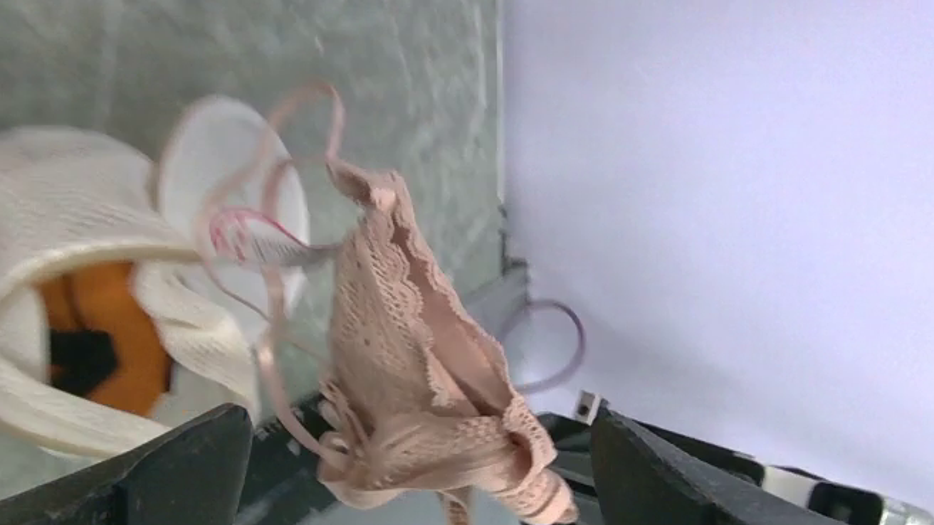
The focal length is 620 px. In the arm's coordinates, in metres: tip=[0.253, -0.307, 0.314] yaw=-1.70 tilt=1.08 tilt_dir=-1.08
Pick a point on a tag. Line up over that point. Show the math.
Tag: at (249, 238)
Spot straight below the gripper: (33, 294)
Offset right in the picture ≈ 0.186 m
Offset up in the picture ≈ -0.014 m (measured in the arm's xy plane; from this camera angle, the point appears above the landing spot)
Picture right, in the arm's axes = (cos(yaw), sin(yaw)) = (cos(-1.70), sin(-1.70)) = (-0.129, -0.992)
Picture up, in the arm's axes = (-sin(yaw), cos(yaw)) = (0.992, -0.129)
Move = offset right × picture right + offset up × picture up = 0.186 × (-0.129, -0.992) + (-0.014) × (0.992, -0.129) = (-0.038, -0.183) m
Target = tip + move = (0.253, -0.307) + (-0.038, -0.183) = (0.215, -0.490) m
Length of the move = √((-0.038)² + (-0.183)²) = 0.187 m
Lined up to begin with (within 0.02 m)? 0.187 ≥ 0.02, so no
